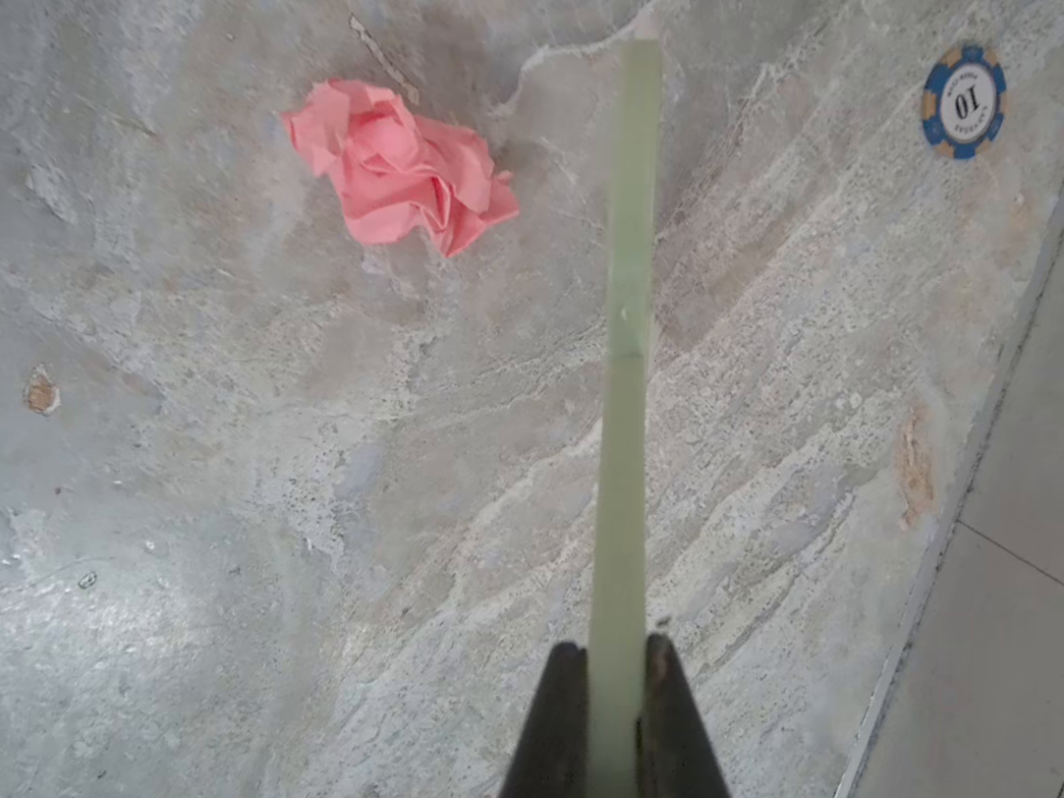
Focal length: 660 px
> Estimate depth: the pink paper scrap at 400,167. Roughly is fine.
Roughly 17 cm from the viewpoint.
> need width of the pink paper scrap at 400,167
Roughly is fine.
4 cm wide.
